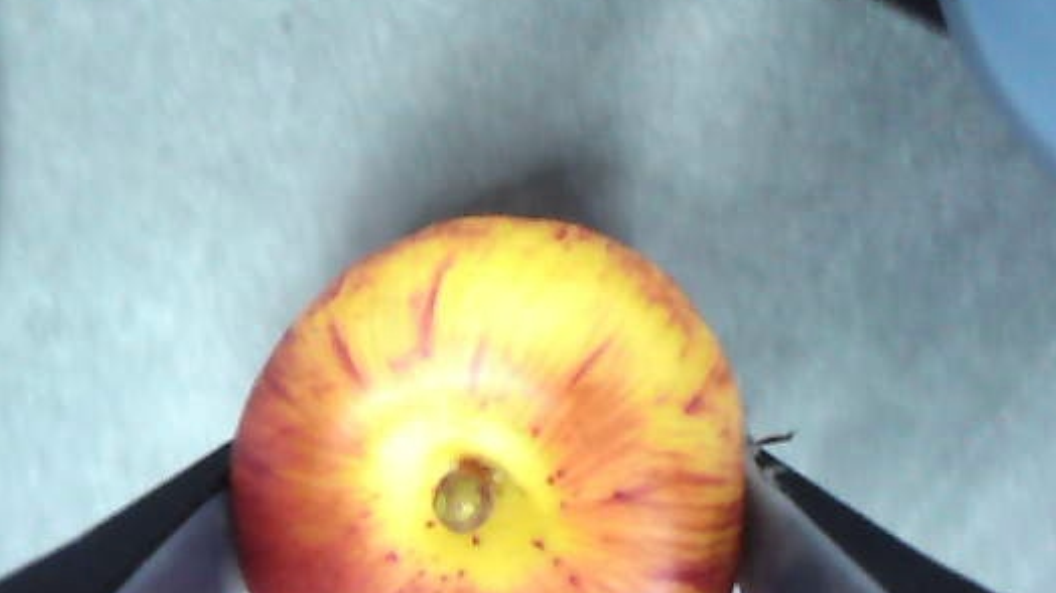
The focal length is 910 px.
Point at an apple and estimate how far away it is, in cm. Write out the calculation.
Location: (486, 475)
Opposite edges: (232, 505), (741, 456)
Apparent size = √((741 - 232)² + (505 - 456)²) = 511 px
True size ≈ 6.2 cm
Depth = focal length · true size / apparent size = 910 · 6.2 / 511 = 11.0 cm
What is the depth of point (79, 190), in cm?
16.3
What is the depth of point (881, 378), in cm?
17.5
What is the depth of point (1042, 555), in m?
0.18
